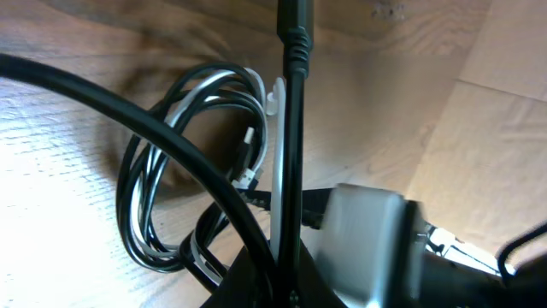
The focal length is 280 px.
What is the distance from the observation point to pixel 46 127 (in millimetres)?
125

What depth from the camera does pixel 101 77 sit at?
132 mm

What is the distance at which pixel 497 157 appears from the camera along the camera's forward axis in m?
0.68

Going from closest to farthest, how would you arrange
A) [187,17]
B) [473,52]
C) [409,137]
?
[187,17] → [409,137] → [473,52]

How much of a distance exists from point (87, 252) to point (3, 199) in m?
0.06

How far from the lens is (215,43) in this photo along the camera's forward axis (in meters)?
0.17

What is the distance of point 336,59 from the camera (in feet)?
0.88

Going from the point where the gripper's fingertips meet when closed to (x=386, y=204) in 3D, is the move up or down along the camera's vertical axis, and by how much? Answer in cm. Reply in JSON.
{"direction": "up", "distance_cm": 1.8}

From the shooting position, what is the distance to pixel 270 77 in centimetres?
21.4

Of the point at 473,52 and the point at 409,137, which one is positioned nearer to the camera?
the point at 409,137

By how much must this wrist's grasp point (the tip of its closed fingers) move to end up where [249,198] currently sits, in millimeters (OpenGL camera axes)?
(-16, 5, -89)

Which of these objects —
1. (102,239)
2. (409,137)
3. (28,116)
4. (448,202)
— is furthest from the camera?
(448,202)

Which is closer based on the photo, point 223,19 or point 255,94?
point 223,19

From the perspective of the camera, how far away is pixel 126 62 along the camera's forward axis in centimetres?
13.7

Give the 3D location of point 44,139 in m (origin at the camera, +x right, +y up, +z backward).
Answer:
(-0.106, 0.007, -0.126)

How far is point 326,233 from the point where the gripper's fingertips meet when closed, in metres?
0.02

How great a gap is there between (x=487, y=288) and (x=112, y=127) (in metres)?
0.21

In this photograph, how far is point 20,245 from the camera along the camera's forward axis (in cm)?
13.9

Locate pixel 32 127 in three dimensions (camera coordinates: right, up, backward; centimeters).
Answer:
(-10.7, 1.2, -12.1)

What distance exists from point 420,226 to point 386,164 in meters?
0.51

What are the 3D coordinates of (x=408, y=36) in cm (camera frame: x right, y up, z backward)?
(17.6, 15.6, -36.5)

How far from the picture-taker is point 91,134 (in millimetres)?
140

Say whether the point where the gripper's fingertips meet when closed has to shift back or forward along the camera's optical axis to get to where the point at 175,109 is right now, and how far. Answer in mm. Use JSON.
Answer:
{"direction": "forward", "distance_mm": 55}

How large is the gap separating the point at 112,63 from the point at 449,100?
0.80 m

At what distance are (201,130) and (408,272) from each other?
146mm

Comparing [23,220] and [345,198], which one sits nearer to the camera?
[345,198]

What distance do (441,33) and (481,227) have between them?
1.835 ft
